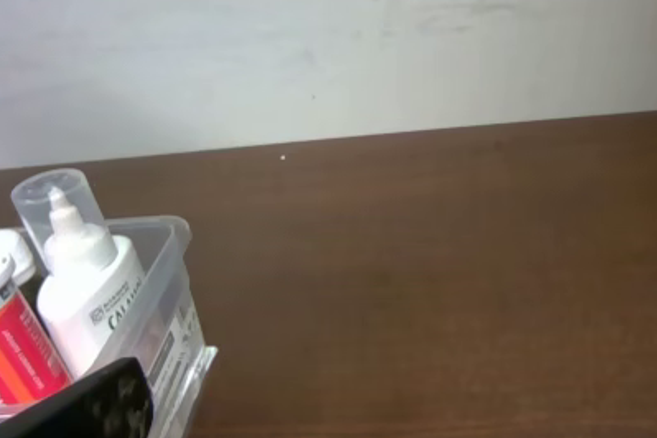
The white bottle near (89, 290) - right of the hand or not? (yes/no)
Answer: no
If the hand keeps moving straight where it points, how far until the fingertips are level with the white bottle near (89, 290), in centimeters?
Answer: 13.0 cm
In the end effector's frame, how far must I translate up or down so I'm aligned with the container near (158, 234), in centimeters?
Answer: down: 7.0 cm
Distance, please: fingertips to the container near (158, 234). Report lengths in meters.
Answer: 0.235 m
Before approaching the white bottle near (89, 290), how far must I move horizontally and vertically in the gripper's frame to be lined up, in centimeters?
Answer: left: 14.6 cm, down: 7.2 cm
